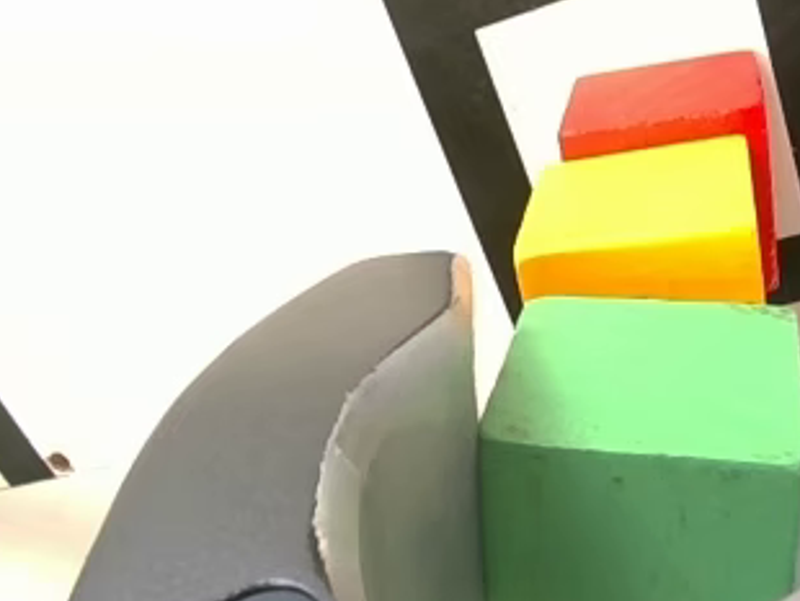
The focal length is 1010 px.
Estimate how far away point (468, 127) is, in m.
0.244
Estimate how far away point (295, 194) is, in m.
0.262
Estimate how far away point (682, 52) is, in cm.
22.6
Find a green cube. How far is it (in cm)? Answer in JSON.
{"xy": [669, 524], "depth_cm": 11.1}
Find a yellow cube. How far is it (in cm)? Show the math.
Location: (646, 225)
Edge pixels: (525, 217), (754, 217)
Apparent size = 754 − 525 = 229 px
Real size ≈ 4.0 cm
Distance from the camera = focal length × real size ÷ apparent size = 1010 × 4.0 ÷ 229 = 17.6 cm
